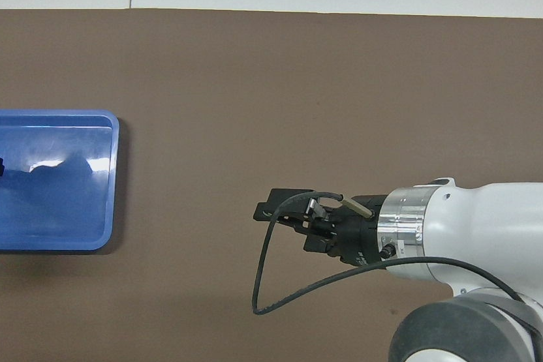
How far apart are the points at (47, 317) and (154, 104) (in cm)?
44.9
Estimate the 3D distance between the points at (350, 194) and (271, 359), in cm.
34.6
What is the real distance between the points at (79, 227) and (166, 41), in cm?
41.1
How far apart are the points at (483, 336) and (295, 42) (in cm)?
77.4
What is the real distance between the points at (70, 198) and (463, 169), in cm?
76.9
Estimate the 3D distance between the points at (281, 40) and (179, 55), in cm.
21.2
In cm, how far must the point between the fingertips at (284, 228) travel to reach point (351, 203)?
12.9
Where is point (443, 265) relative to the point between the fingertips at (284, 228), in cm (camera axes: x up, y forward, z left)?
-1.4, -18.1, -14.7
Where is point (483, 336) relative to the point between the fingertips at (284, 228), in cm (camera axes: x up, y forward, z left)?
-4.1, -27.8, -14.4
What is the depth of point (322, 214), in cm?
46.2
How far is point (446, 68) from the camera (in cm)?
92.4
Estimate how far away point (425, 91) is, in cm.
91.7
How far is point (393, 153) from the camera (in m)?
0.90
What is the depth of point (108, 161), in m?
0.86
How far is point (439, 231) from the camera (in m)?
0.37
